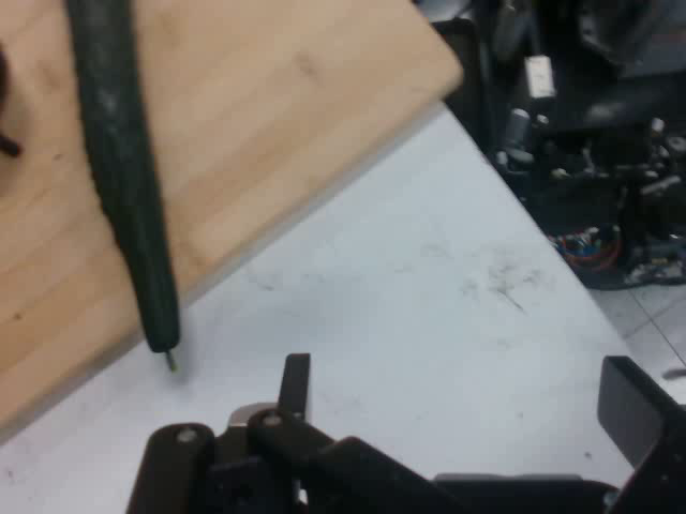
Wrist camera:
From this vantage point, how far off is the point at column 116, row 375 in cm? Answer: 37.3 cm
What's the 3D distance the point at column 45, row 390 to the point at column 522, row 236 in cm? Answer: 28.0 cm
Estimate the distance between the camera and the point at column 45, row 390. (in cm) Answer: 36.5 cm
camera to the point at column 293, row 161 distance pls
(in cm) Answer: 36.3 cm
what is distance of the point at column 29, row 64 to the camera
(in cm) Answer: 37.7 cm
